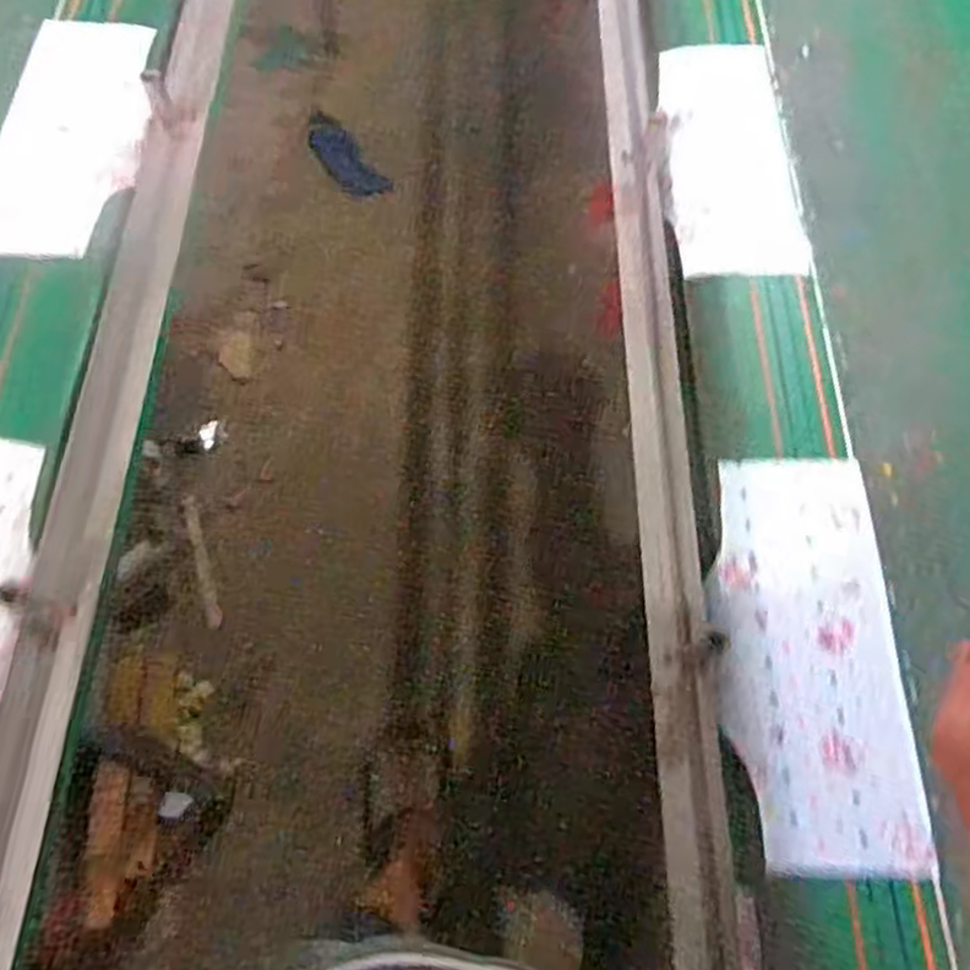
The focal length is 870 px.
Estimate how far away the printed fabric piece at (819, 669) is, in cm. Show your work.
Edge pixels: (766, 461), (846, 879)
True size ≈ 33.4 cm
Size in the image = √((846 - 766)² + (879 - 461)²) = 426 px
Depth = focal length × true size / size in the image = 870 × 33.4 / 426 = 68.2 cm
